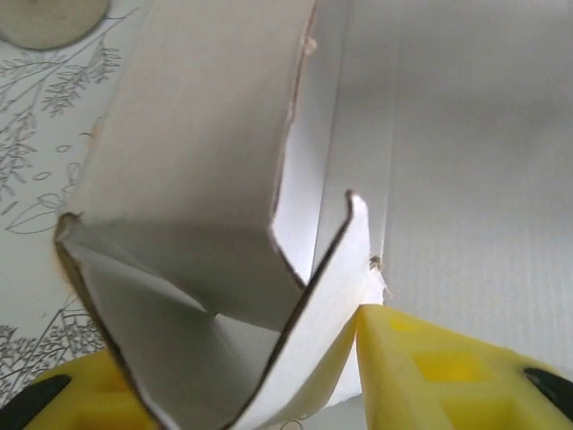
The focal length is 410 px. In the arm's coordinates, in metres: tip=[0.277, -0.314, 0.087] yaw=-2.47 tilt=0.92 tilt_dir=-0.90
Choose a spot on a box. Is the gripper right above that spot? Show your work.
Box: at (508, 126)
Going straight down, the gripper lands at: (296, 350)
Offset right in the picture ≈ 0.104 m
Offset up in the picture ≈ 0.097 m
Picture right, in the arm's axes = (cos(yaw), sin(yaw)) = (cos(-2.47), sin(-2.47)) = (-0.783, -0.622)
Picture up, in the arm's axes = (-sin(yaw), cos(yaw)) = (0.622, -0.783)
Move = offset right × picture right + offset up × picture up = 0.104 × (-0.783, -0.622) + 0.097 × (0.622, -0.783) = (-0.021, -0.141) m
New position = tip + move = (0.277, -0.314) + (-0.021, -0.141) = (0.256, -0.455) m
Length of the move = √((-0.021)² + (-0.141)²) = 0.143 m
Lined up (within 0.02 m)? 0.143 ≥ 0.02, so no
